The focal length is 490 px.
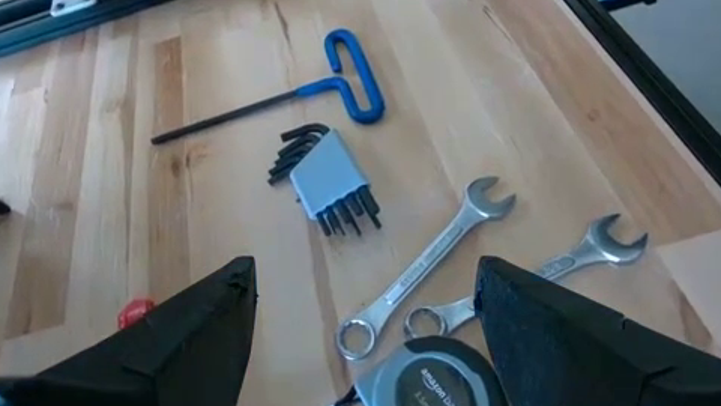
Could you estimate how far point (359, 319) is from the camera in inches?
10.66

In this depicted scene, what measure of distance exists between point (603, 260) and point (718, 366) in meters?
0.226

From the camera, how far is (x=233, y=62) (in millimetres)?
414

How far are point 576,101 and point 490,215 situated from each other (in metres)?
0.109

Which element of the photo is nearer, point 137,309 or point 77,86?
point 137,309

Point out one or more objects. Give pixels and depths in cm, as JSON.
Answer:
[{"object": "blue-handled key", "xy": [281, 92], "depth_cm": 38.5}, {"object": "black tape measure", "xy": [431, 394], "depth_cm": 22.1}]

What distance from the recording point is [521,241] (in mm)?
288

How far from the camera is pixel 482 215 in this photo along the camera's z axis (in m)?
0.296

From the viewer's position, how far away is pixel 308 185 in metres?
0.316

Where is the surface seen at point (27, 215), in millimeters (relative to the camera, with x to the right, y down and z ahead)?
(-258, 10, 359)

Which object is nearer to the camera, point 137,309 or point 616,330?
point 616,330

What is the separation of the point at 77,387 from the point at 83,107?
44.8 cm

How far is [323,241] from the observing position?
1.009 ft

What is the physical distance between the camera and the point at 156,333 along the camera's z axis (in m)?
0.067

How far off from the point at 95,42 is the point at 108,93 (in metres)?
0.086

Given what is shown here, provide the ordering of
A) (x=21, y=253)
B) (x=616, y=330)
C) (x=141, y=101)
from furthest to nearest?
(x=141, y=101) → (x=21, y=253) → (x=616, y=330)

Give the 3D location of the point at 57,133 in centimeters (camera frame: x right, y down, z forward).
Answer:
(-26.4, -6.1, 40.4)

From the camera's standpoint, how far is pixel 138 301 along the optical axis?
11.80 inches
